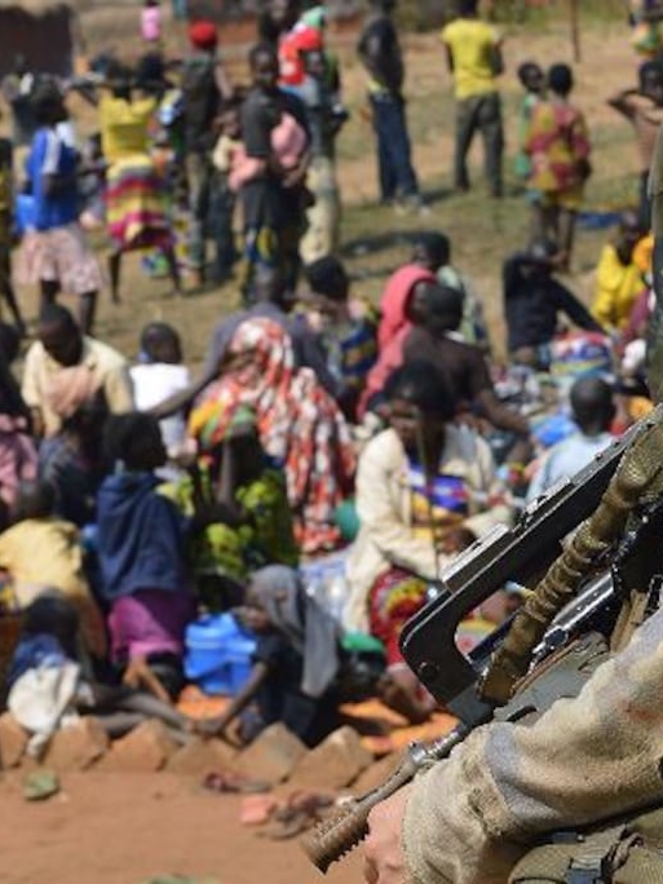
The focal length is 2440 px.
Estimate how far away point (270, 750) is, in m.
7.270
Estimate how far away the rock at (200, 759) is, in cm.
744.9
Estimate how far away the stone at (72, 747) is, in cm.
761.7
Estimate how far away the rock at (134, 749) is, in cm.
756.6
